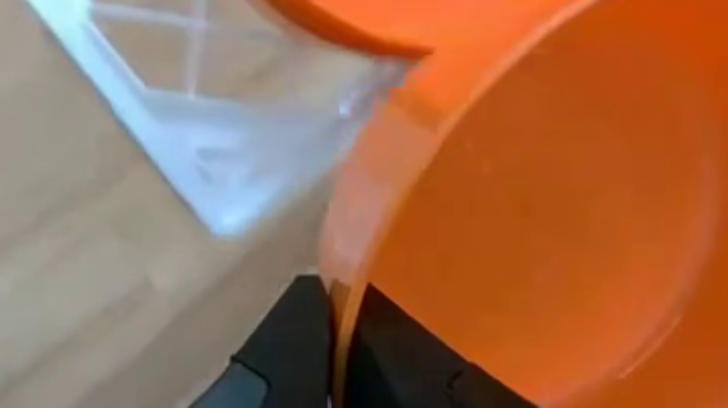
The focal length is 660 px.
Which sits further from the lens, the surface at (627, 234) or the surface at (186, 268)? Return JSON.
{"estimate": "surface at (186, 268)"}
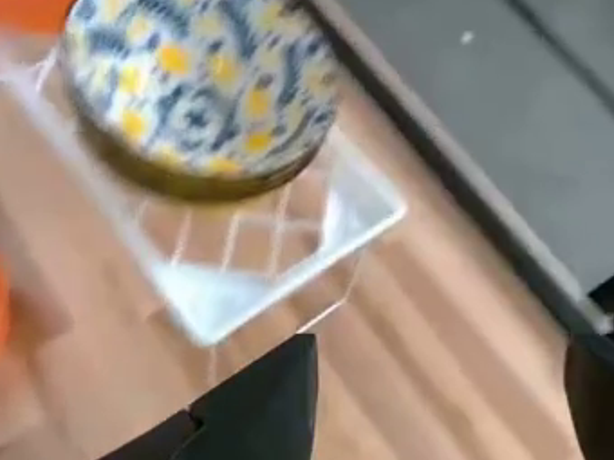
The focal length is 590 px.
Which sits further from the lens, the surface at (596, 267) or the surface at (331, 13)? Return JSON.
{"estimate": "surface at (596, 267)"}
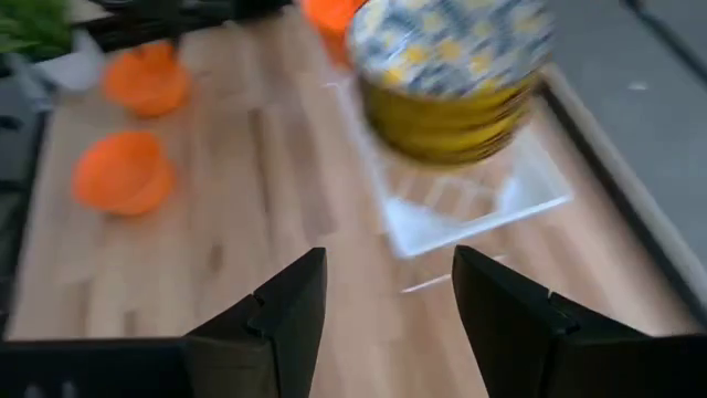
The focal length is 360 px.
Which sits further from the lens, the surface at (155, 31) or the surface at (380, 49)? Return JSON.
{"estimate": "surface at (155, 31)"}
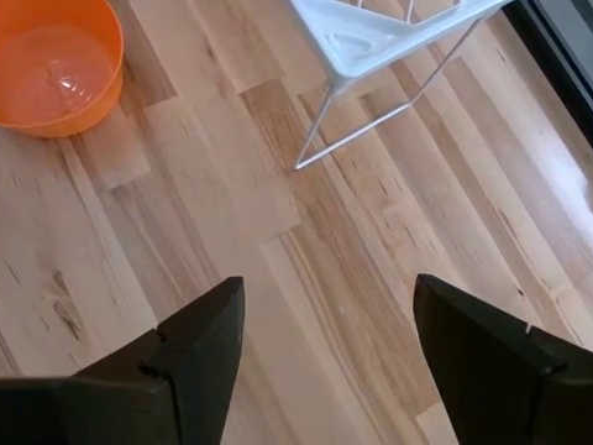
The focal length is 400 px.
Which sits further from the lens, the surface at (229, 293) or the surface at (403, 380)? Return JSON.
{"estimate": "surface at (403, 380)"}
